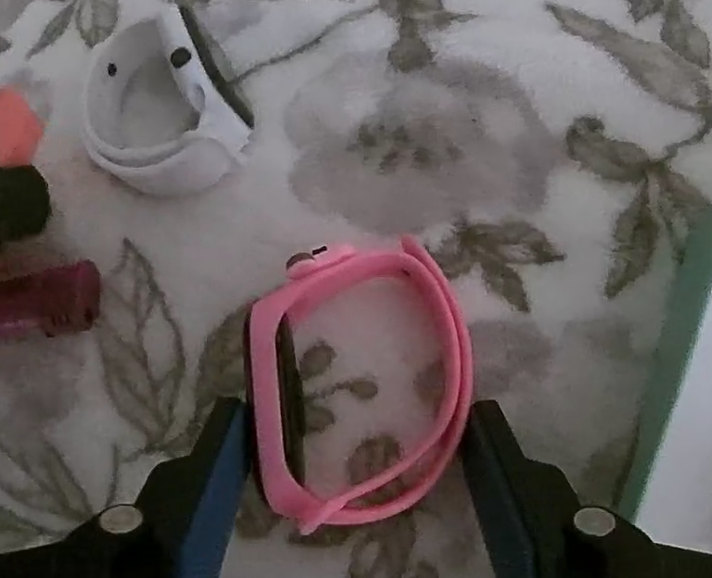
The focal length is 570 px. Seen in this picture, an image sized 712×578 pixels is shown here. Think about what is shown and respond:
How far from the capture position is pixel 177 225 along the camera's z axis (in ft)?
0.492

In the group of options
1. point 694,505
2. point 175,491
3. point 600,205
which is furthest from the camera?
point 600,205

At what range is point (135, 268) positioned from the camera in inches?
5.83

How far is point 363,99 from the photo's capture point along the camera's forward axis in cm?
15.3

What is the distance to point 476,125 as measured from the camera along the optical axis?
0.148 meters

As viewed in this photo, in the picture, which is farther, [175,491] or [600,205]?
[600,205]

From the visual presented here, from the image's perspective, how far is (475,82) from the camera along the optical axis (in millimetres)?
151

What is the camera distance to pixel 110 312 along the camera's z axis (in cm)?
14.6

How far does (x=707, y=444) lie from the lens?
118mm

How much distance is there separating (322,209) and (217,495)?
8.1 cm

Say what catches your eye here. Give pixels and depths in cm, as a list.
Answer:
- mint-rimmed white box [701, 312]: 10.1 cm
- pink wristband [367, 397]: 13.4 cm

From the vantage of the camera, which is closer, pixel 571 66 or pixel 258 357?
pixel 258 357

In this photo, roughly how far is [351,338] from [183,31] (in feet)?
0.293

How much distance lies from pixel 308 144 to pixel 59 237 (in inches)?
3.10

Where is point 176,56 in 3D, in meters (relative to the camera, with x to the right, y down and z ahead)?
(-0.044, -0.057, 0.128)

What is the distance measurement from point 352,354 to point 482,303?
34 mm

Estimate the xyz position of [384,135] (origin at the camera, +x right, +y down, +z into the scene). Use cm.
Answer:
(0.8, -4.1, 15.0)

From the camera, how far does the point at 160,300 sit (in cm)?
14.5
